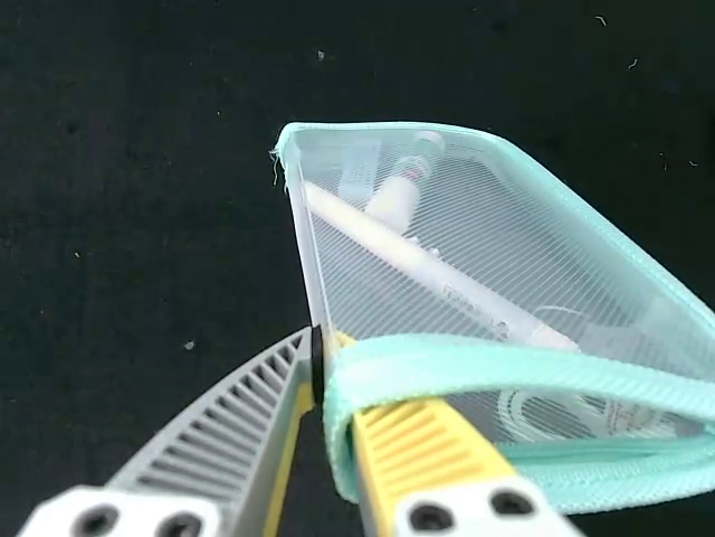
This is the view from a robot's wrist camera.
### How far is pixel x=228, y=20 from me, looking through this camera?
The depth of pixel x=228, y=20 is 31.4cm.

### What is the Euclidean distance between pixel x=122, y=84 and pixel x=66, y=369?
distance from pixel x=122, y=84 to pixel x=66, y=369 is roughly 16.3cm

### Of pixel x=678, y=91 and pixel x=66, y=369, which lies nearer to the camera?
Of pixel x=678, y=91 and pixel x=66, y=369, the lower depth value goes to pixel x=66, y=369.

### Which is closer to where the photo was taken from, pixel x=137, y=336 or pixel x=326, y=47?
In this photo, of pixel x=137, y=336 and pixel x=326, y=47, the one closer to the camera is pixel x=137, y=336.

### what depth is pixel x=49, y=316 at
The camera sees pixel x=49, y=316 at a depth of 26.1cm.

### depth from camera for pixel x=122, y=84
From the lens, pixel x=122, y=84 is about 29.7cm away.

